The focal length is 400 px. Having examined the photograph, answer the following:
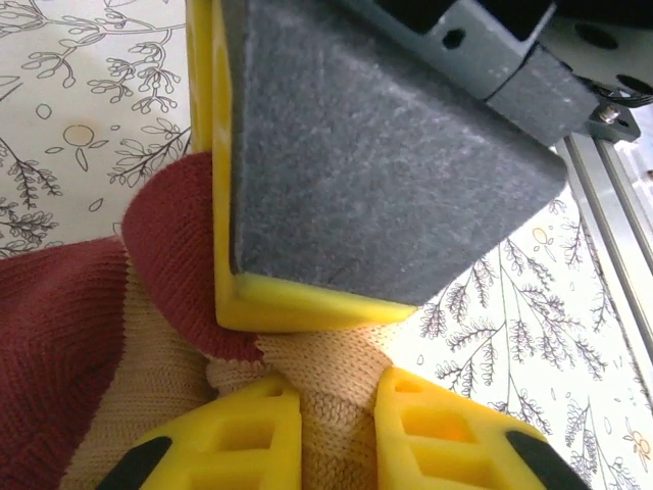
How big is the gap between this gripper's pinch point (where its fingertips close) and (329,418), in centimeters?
2.2

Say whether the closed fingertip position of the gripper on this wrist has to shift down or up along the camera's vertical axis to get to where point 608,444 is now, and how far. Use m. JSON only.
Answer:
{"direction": "down", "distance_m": 0.043}

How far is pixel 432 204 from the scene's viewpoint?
2.11 inches

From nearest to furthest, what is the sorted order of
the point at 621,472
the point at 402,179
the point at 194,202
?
the point at 402,179
the point at 194,202
the point at 621,472

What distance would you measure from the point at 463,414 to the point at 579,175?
0.223 m

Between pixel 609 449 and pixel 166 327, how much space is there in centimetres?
16.9

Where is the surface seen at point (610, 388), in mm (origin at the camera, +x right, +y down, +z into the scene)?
(120, 61, 168)

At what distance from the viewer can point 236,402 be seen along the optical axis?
0.076m

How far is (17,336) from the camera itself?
82 millimetres

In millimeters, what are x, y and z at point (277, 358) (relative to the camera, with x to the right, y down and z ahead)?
(-10, 22, 78)

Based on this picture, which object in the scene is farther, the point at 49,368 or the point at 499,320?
the point at 499,320

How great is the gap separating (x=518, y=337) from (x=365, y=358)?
0.111 metres

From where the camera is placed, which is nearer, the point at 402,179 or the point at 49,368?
the point at 402,179

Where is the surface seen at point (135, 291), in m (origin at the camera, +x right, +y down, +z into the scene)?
(-0.050, 0.012, 0.102)

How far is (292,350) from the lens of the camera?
0.078 metres

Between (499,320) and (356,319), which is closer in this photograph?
(356,319)

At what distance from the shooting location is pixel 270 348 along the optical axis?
0.259 feet

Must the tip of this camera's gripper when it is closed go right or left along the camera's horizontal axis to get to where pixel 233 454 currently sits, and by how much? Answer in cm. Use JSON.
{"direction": "left", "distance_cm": 1.6}

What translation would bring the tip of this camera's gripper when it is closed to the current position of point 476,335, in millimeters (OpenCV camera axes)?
(56, 1, 61)

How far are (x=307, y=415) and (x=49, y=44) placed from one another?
0.161m

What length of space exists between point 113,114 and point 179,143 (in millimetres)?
24

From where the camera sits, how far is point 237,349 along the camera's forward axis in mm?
81

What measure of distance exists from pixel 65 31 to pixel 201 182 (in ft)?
0.421

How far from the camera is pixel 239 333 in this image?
8.1 cm

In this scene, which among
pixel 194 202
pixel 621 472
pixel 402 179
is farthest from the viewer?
pixel 621 472

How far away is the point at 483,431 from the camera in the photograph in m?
0.064

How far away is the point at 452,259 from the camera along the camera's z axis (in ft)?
0.209
